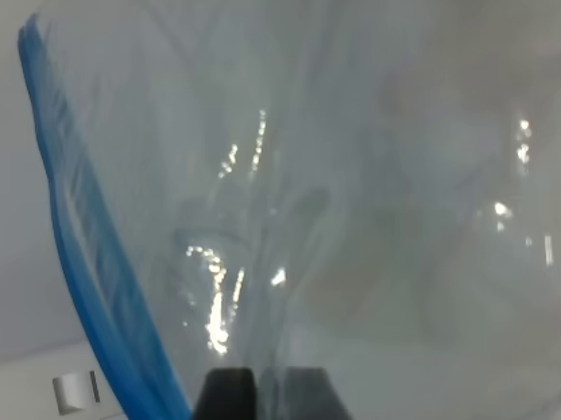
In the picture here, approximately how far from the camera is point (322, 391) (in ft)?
0.355

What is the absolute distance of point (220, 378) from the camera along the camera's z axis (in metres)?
0.109

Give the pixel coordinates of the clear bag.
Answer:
[375, 202]

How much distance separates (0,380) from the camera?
156.7 centimetres

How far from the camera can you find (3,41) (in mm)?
613

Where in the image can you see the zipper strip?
(85,269)

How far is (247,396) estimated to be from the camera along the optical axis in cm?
10.3
